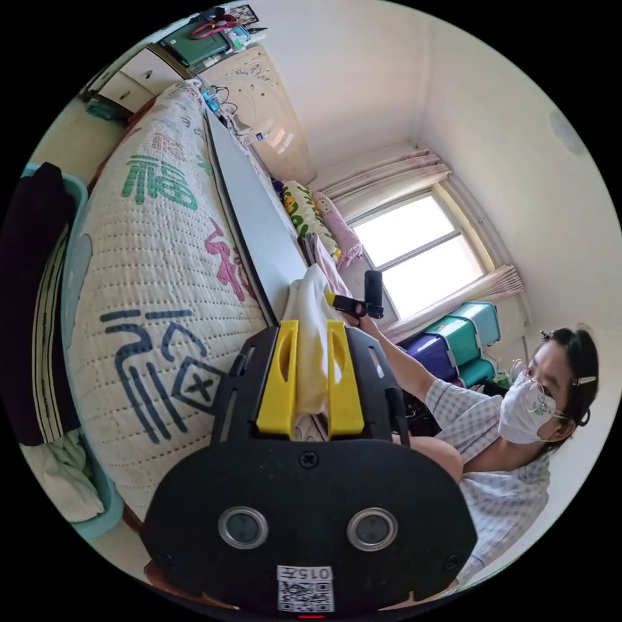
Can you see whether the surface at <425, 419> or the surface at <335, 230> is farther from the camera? The surface at <335, 230> is more distant.
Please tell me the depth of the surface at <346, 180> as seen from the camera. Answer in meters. Looks like 2.23 m.
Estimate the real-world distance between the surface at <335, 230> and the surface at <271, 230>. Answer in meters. About 1.58 m apart.
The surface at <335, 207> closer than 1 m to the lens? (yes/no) no
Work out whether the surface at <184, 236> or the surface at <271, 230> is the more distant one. I'd go with the surface at <271, 230>.
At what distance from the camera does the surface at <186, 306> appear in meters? The camera is 0.12 m from the surface at <186, 306>.
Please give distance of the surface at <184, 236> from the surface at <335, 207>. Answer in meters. Just about 2.18 m.
